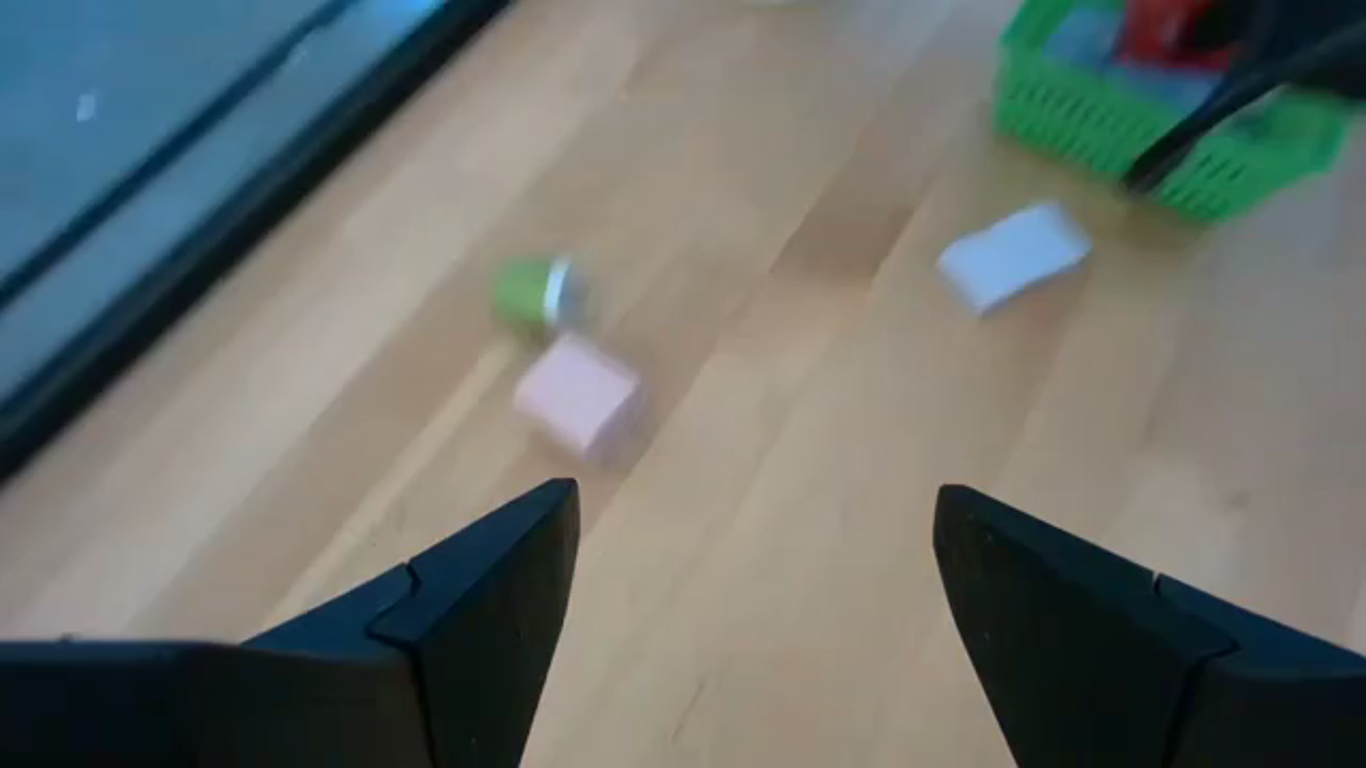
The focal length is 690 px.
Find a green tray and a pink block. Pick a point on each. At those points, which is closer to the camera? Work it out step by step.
Green tray: at (1093, 124), depth: about 34.1 cm
Pink block: at (577, 387), depth: about 30.0 cm
Depths: 30.0 < 34.1
Answer: pink block
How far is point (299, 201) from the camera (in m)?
0.376
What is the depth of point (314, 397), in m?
0.330
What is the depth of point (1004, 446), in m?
0.309
